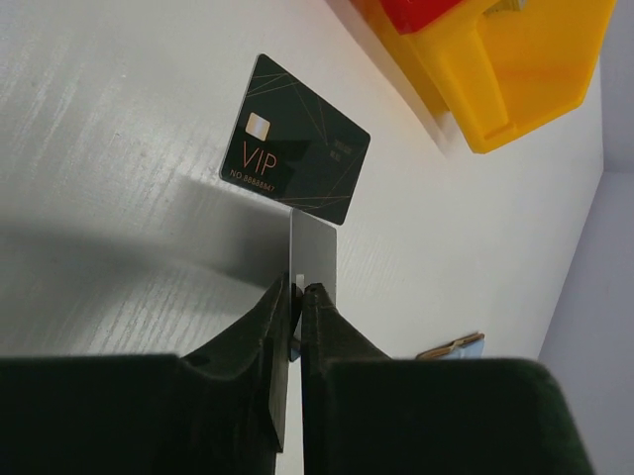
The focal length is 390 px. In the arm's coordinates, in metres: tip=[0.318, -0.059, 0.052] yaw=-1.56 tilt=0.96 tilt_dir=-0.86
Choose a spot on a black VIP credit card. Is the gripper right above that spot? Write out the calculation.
Black VIP credit card: pixel (295, 152)
Spot straight below the gripper: (243, 267)
Offset right in the picture ≈ 0.033 m
Offset up in the picture ≈ 0.048 m
Picture right, in the arm's axes = (cos(yaw), sin(yaw)) = (cos(-1.56), sin(-1.56)) = (0.011, -1.000)
Picture up, in the arm's axes = (-sin(yaw), cos(yaw)) = (1.000, 0.011)
Move = offset right × picture right + offset up × picture up = 0.033 × (0.011, -1.000) + 0.048 × (1.000, 0.011) = (0.048, -0.032) m
New position = tip + move = (0.318, -0.059) + (0.048, -0.032) = (0.366, -0.091) m
Length of the move = √(0.048² + (-0.032)²) = 0.058 m
Lined up (within 0.02 m)? 0.058 ≥ 0.02, so no
